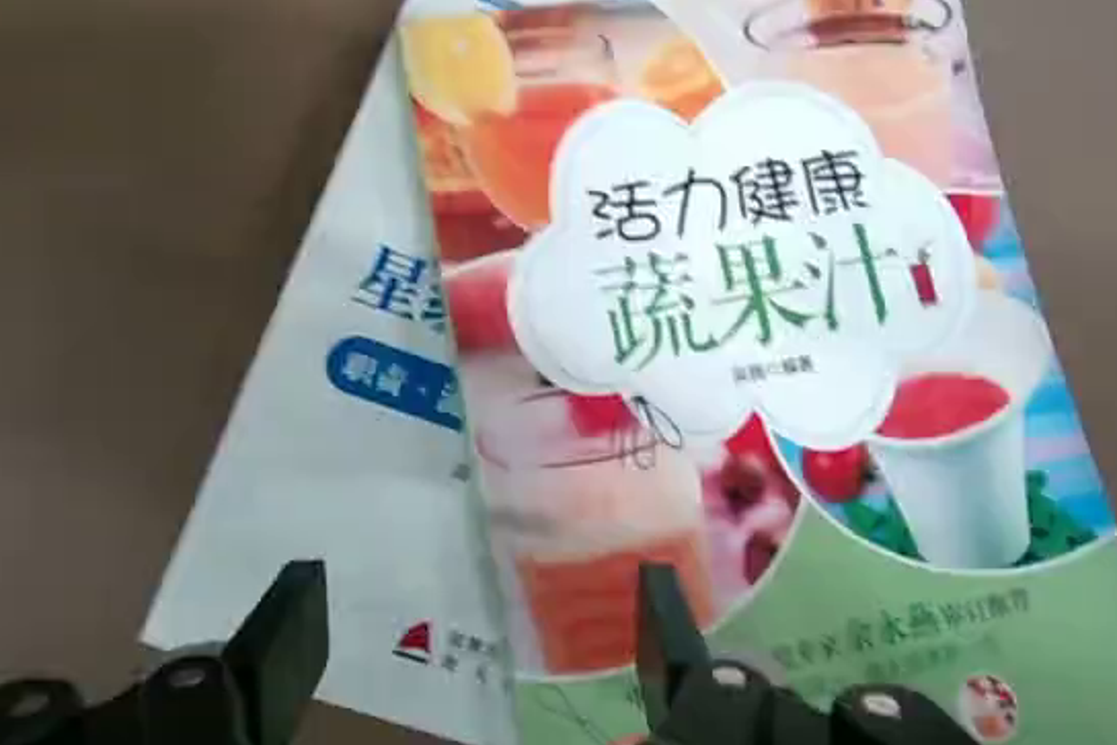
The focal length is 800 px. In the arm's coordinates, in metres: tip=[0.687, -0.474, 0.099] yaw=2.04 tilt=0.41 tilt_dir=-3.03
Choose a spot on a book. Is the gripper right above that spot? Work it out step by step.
Book: at (758, 368)
Going straight down, the gripper lands at: (466, 578)
Error right in the image ≈ 0.083 m
Error up in the image ≈ 0.058 m
Image right, in the arm's axes = (cos(yaw), sin(yaw)) = (cos(2.04), sin(2.04)) = (-0.452, 0.892)
Image up, in the arm's axes = (-sin(yaw), cos(yaw)) = (-0.892, -0.452)
Move = error right × image right + error up × image up = 0.083 × (-0.452, 0.892) + 0.058 × (-0.892, -0.452) = (-0.089, 0.048) m
Target = tip + move = (0.687, -0.474) + (-0.089, 0.048) = (0.598, -0.426) m
Length of the move = √((-0.089)² + 0.048²) = 0.101 m
Lined up (within 0.02 m)? 0.101 ≥ 0.02, so no
